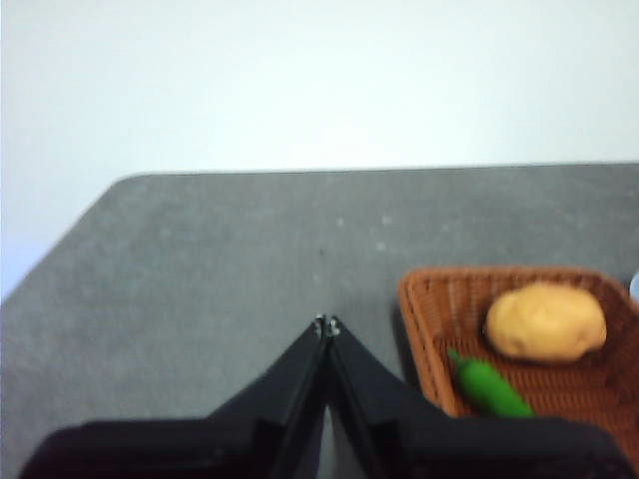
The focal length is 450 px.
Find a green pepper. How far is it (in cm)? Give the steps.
Pixel: (484, 388)
Opposite edges: (470, 402), (499, 375)
Apparent size = sqrt((499 - 470)^2 + (402 - 375)^2) = 40 px
Real size ≈ 2.9 cm
Depth = focal length * real size / apparent size = 450 * 2.9 / 40 = 32.6 cm
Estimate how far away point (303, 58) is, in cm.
69.9
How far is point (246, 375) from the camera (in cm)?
39.2
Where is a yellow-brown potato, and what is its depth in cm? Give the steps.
Pixel: (542, 321)
Opposite edges: (545, 283), (545, 361)
Apparent size = 361 - 283 = 78 px
Real size ≈ 6.3 cm
Depth = focal length * real size / apparent size = 450 * 6.3 / 78 = 36.3 cm
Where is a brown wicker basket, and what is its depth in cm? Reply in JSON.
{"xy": [444, 301], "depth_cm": 41.8}
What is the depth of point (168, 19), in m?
0.659
